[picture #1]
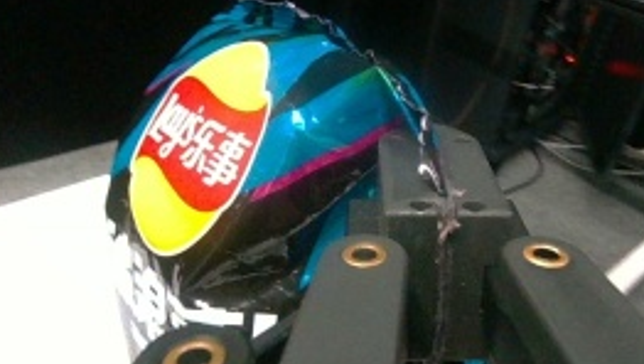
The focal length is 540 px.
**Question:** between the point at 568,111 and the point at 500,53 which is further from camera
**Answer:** the point at 568,111

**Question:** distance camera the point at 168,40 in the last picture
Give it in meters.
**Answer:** approx. 1.40 meters

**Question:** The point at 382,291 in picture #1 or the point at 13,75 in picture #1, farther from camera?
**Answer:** the point at 13,75 in picture #1

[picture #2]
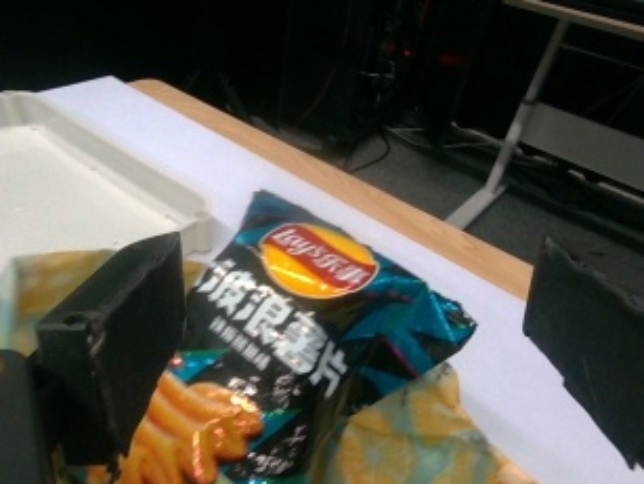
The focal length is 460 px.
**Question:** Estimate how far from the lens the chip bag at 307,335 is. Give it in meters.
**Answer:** approx. 0.21 meters

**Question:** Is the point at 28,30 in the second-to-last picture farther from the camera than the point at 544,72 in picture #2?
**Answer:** no

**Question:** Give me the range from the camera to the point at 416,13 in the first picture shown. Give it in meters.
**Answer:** approx. 1.50 meters

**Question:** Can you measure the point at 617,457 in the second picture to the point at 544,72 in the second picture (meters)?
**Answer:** approx. 1.40 meters

